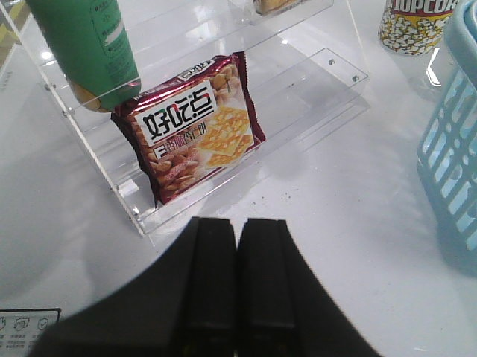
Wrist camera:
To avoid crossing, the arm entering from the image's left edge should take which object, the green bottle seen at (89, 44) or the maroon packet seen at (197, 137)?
the green bottle
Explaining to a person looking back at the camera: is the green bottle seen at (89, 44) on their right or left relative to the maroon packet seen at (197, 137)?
right
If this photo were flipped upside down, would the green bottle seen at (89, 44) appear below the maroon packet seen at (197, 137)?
yes
